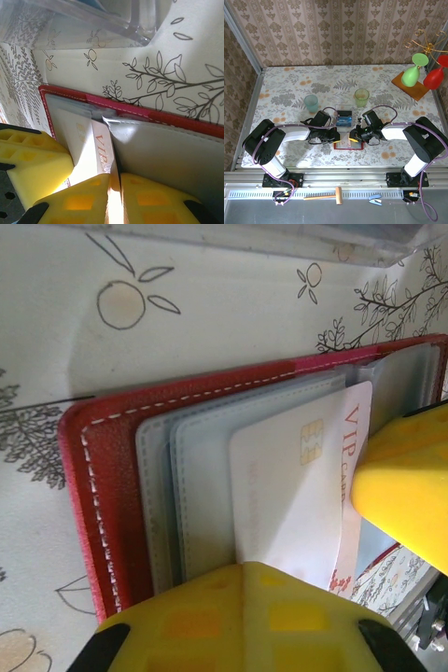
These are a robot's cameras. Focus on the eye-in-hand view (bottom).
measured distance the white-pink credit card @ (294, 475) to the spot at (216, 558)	2.9 cm
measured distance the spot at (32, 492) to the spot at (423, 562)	27.5 cm
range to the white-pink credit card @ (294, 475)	9.6 cm
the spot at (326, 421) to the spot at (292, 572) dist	4.6 cm
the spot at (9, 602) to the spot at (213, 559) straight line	4.1 cm
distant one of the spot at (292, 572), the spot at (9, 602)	The spot at (292, 572)
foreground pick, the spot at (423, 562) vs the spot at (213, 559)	The spot at (213, 559)
